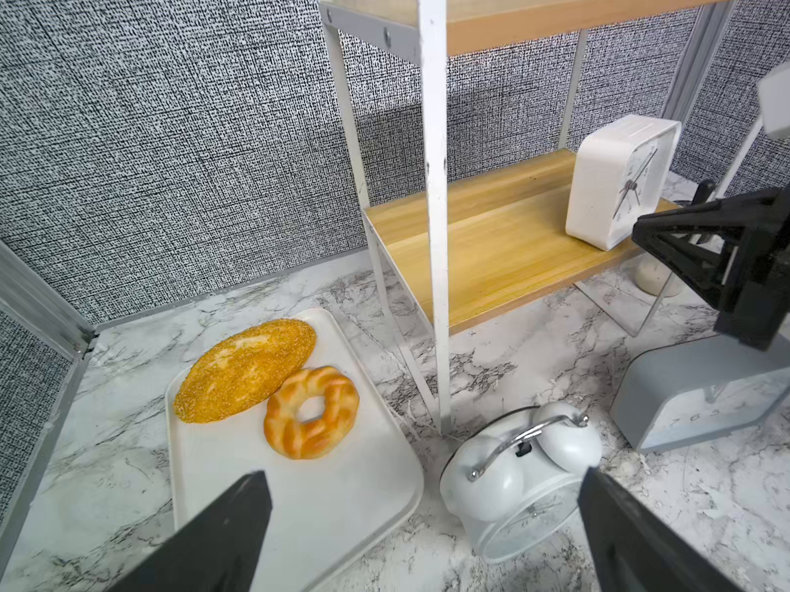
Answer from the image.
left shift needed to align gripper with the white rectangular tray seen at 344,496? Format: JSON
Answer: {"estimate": true}
